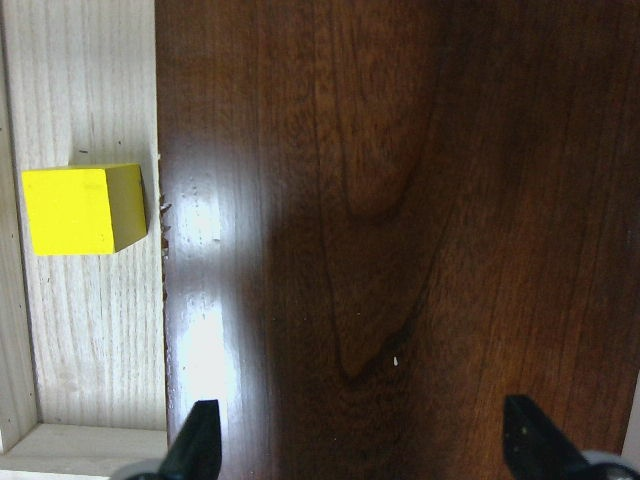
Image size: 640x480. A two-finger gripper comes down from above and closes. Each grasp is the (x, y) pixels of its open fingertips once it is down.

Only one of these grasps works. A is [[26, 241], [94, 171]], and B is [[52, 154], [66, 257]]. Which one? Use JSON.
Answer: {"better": "B", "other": "finger_hits_object"}

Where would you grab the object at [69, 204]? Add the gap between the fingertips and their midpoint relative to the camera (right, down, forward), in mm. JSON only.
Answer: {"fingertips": [[77, 134], [106, 272]], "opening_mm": 89, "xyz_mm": [-147, -23, 296]}

